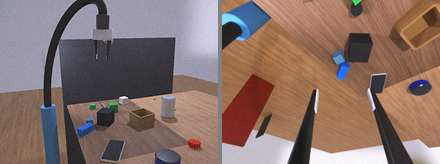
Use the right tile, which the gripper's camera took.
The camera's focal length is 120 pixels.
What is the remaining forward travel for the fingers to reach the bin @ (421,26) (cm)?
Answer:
About 30.2 cm along the axis.
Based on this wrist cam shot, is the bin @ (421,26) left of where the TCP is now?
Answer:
No.
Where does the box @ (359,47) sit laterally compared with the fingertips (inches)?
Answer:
My estimate is 2.9 in to the right.
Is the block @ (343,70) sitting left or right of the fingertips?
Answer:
For the block @ (343,70), it's right.
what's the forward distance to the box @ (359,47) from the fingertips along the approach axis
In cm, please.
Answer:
24.5 cm.
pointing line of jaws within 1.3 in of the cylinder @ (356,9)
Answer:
No.
